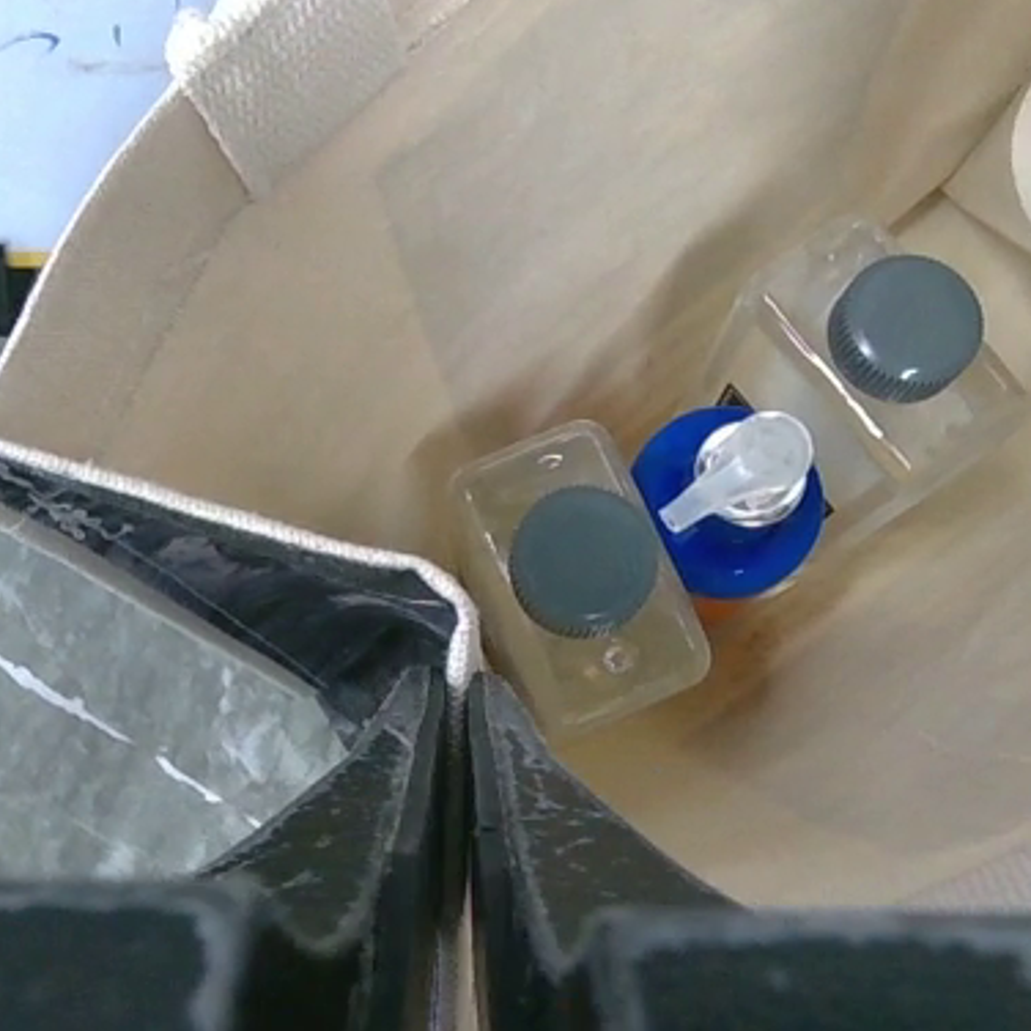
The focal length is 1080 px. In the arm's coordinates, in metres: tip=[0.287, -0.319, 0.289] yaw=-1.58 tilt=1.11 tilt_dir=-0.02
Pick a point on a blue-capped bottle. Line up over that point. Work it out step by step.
Blue-capped bottle: at (728, 478)
Spot straight below the gripper: (471, 780)
Offset right in the picture ≈ 0.060 m
Offset up in the picture ≈ 0.064 m
Picture right, in the arm's axes = (cos(yaw), sin(yaw)) = (cos(-1.58), sin(-1.58)) = (-0.009, -1.000)
Picture up, in the arm's axes = (-sin(yaw), cos(yaw)) = (1.000, -0.009)
Move = offset right * picture right + offset up * picture up = 0.060 * (-0.009, -1.000) + 0.064 * (1.000, -0.009) = (0.063, -0.061) m
Target = tip + move = (0.287, -0.319) + (0.063, -0.061) = (0.350, -0.380) m
Distance to move = sqrt(0.063^2 + (-0.061)^2) = 0.088 m
Lined up before the move (within 0.02 m)? 0.088 >= 0.02, so no
